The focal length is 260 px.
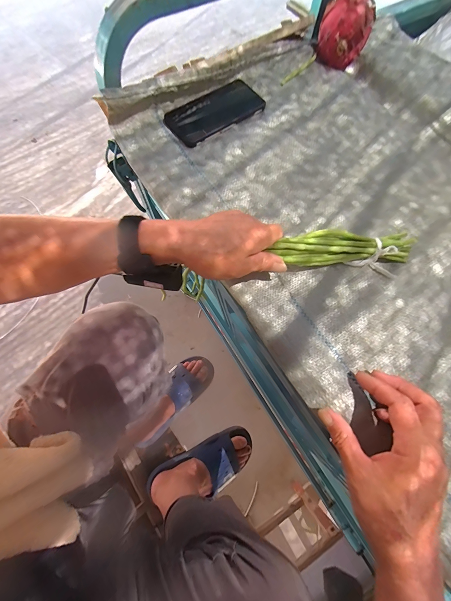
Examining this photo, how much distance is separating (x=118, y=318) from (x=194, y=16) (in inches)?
107.79

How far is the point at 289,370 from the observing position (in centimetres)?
32.2

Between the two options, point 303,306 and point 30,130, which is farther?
point 30,130

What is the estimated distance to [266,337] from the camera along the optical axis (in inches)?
13.10

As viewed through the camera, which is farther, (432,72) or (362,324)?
(432,72)

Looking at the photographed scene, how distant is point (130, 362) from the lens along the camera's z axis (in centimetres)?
30.2

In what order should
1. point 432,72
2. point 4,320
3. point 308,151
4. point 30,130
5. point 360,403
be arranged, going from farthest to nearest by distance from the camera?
point 30,130 → point 4,320 → point 432,72 → point 308,151 → point 360,403

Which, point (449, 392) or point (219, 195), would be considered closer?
point (449, 392)

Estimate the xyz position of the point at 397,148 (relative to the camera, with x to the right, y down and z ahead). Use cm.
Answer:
(30.2, -26.9, 45.2)

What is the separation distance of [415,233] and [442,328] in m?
0.148

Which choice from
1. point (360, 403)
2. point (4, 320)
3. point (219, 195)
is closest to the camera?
point (360, 403)

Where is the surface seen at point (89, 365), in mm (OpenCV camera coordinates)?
(-153, 73, 291)

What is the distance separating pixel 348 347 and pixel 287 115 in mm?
420

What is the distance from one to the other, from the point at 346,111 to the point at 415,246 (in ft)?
0.962

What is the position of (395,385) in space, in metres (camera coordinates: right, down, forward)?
(0.184, 0.092, 0.286)

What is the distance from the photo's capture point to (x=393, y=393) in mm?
264

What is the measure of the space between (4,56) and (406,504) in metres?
2.790

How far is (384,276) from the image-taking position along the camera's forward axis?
1.174 feet

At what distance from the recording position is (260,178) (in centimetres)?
41.1

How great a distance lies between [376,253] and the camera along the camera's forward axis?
35.5 cm

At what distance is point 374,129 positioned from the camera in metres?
0.462

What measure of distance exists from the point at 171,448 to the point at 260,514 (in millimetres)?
573

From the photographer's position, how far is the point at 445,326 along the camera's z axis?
13.51 inches
